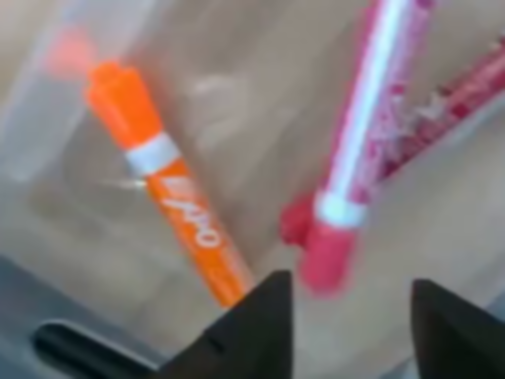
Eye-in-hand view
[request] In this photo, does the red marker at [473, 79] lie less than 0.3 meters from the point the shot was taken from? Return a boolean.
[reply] True
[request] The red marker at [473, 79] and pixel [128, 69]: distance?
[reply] The estimated distance from pixel [128, 69] to the red marker at [473, 79] is 0.115 meters.
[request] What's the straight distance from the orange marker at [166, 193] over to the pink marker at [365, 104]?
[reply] The straight-line distance between the orange marker at [166, 193] and the pink marker at [365, 104] is 0.076 meters.
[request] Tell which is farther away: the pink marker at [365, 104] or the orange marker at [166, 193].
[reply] In terms of distance to the camera, between the pink marker at [365, 104] and the orange marker at [166, 193] the larger belongs to the orange marker.
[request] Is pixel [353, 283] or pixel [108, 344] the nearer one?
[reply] Of the two, pixel [353, 283] and pixel [108, 344], the one nearest the camera is pixel [108, 344].
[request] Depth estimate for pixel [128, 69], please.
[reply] Pixel [128, 69] lies at roughly 0.170 meters from the camera.
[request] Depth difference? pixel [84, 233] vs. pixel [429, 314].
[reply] Pixel [84, 233] sits deeper in the scene than pixel [429, 314], by 0.128 meters.
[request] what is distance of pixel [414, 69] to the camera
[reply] Pixel [414, 69] has a depth from the camera of 0.172 meters.
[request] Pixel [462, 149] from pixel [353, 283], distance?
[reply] As the crow flies, pixel [462, 149] to pixel [353, 283] is 0.076 meters.
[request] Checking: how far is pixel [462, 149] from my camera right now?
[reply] The distance from the camera to pixel [462, 149] is 0.185 meters.
